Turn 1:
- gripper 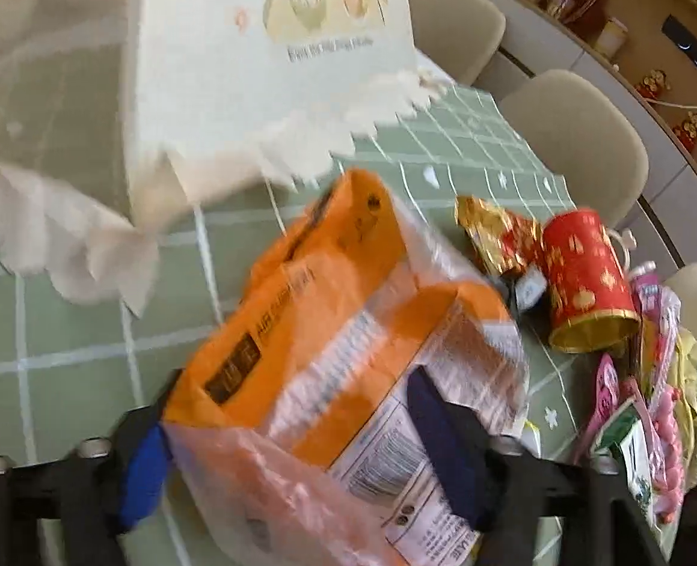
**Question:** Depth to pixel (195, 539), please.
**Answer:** 99 mm

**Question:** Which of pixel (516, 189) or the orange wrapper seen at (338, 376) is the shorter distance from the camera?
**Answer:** The orange wrapper seen at (338, 376)

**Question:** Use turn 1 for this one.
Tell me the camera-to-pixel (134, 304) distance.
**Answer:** 134 mm

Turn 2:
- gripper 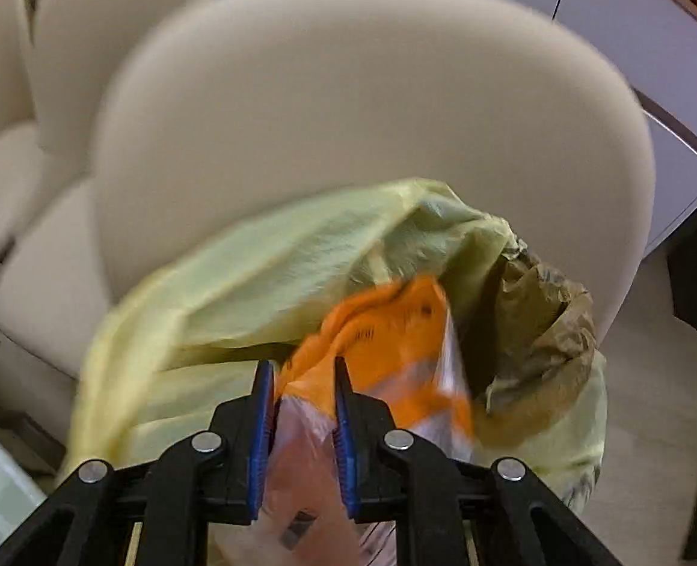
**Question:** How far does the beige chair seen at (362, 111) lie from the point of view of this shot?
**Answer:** 161 mm

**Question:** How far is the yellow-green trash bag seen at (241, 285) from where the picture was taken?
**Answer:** 147 mm

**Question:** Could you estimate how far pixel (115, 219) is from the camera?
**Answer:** 157 mm

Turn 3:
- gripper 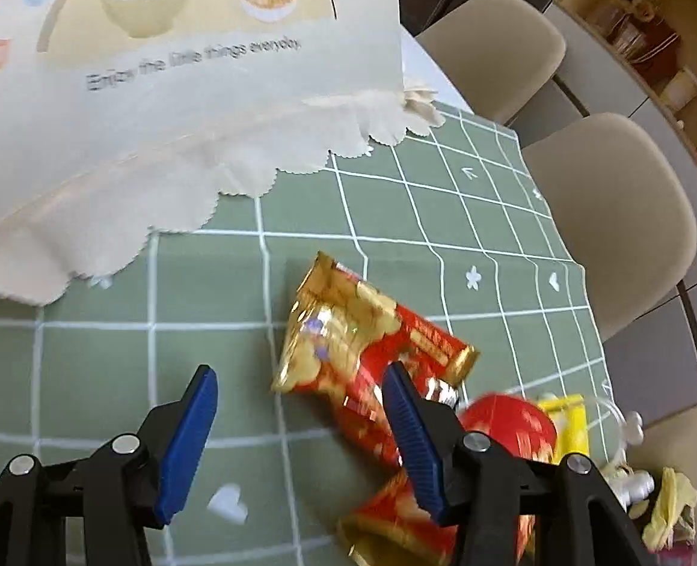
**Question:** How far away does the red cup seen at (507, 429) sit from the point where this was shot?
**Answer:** 121 mm

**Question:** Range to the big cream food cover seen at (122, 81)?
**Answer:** 112 mm

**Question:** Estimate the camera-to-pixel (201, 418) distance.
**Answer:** 95 mm

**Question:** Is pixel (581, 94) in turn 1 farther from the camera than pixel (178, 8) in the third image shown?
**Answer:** Yep

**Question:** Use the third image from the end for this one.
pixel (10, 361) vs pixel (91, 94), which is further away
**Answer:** Pixel (91, 94)

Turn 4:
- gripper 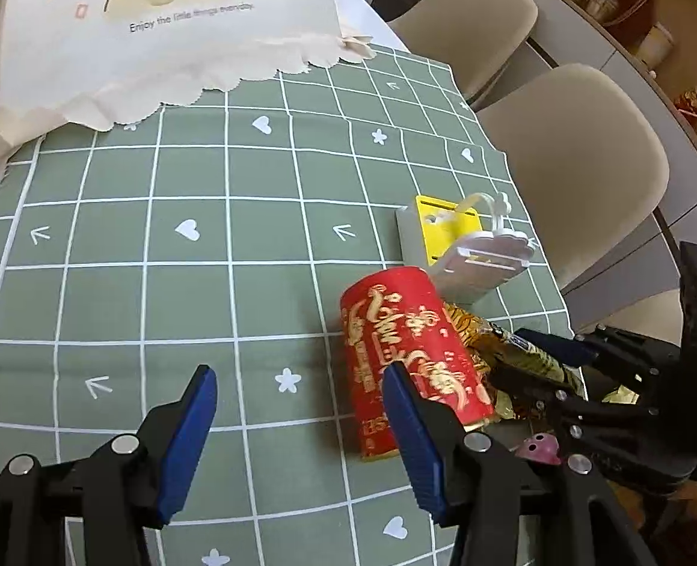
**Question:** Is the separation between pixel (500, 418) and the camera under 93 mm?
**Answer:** Nope

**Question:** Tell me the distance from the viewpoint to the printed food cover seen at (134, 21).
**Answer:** 189 mm

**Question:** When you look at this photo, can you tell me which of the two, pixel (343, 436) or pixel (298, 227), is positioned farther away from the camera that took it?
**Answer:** Pixel (298, 227)

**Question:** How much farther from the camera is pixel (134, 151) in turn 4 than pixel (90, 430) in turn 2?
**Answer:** 106 mm

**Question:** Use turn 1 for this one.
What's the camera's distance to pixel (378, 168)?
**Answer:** 247 mm

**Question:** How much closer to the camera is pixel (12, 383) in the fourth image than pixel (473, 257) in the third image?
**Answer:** 104 mm

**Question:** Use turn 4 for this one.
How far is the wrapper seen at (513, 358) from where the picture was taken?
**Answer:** 206 mm

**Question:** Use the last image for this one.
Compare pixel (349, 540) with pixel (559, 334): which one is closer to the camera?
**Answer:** Pixel (349, 540)

